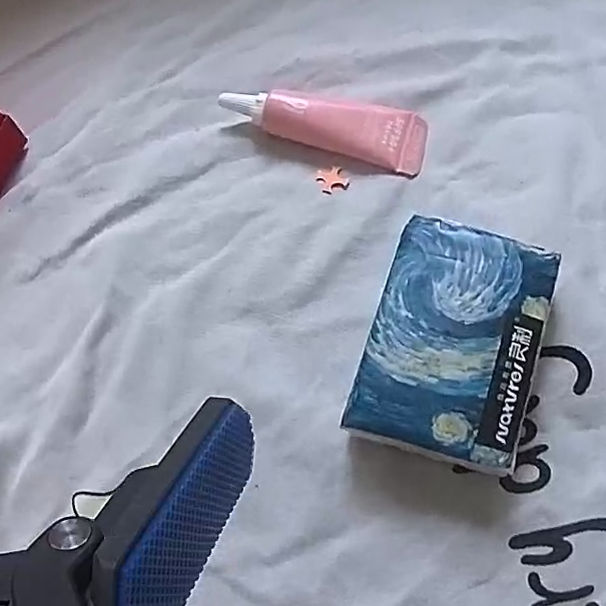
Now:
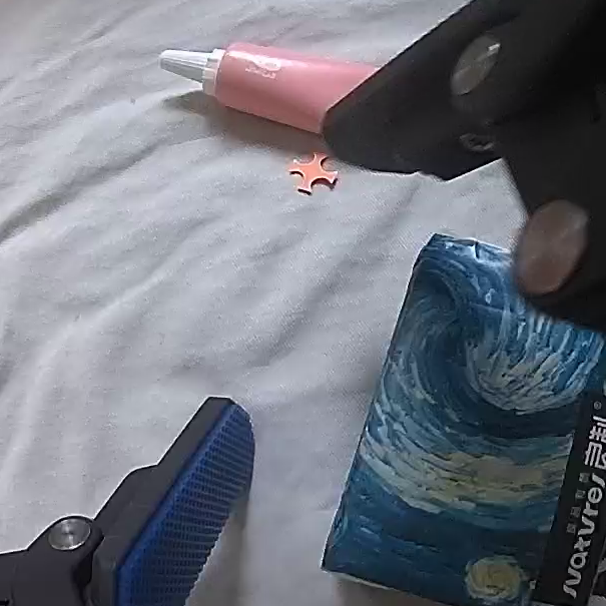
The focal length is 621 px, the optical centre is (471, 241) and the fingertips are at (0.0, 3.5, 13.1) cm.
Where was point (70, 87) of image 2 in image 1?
[148, 118]
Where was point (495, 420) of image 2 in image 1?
[451, 327]
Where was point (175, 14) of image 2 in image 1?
[226, 63]
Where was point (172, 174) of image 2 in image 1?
[231, 181]
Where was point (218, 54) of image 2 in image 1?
[262, 96]
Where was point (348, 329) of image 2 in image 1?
[357, 281]
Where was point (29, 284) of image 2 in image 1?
[126, 259]
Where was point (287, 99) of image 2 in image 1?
[313, 128]
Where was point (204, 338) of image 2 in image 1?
[260, 289]
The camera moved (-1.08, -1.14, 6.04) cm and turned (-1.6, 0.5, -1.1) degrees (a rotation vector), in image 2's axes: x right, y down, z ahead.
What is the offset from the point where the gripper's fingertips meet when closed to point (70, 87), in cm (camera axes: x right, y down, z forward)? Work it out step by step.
In image 1: (148, 118)
Lens distortion: too large to triangulate
Depth by eye ≈ 13.7 cm
Right of the camera ≈ -10.7 cm
Down from the camera ≈ -4.1 cm
From the fingertips = (right, down, depth) − fingertips = (-10.7, -4.1, 13.7) − (0.0, 3.5, 13.1) = (-10.7, -7.6, 0.6) cm
Would closing now pinch that exact spot? no
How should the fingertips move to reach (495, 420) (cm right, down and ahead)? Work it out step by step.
In image 1: (451, 327)
Lens distortion: small
With the camera's turn undone = (451, 327) rotated by (1.6, -0.5, 1.1) degrees = (444, 309)
Parallax in y = 309 − 420 = -111 px
Pixels from centre = 309 − 241 = 68 px
Depth = (focal length × move down − pixels from centre × move ahead) ÷ parallax = (621 × (-1.14) − 68 × 6.04) ÷ (-111) = (-707.94 − 410.72) ÷ (-111) = -1118.66 ÷ (-111) = 10.1 cm
Right of the camera = (x − centre x) × depth ÷ focal length = (495 − 471) × 10.1 ÷ 621 = 0.4 cm
Down from the camera = (y − centre y) × depth ÷ focal length = (420 − 241) × 10.1 ÷ 621 = 2.9 cm
From the fingertips = (right, down, depth) − fingertips = (0.4, 2.9, 10.1) − (0.0, 3.5, 13.1) = (0.4, -0.6, -3.0) cm
Would closing now pinch that exact spot? maybe
